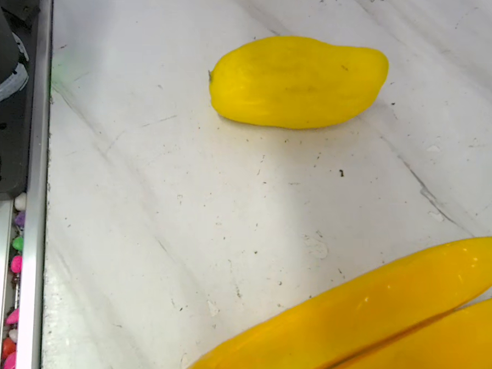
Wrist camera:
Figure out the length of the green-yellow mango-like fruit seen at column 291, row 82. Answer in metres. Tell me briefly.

0.117 meters end to end.

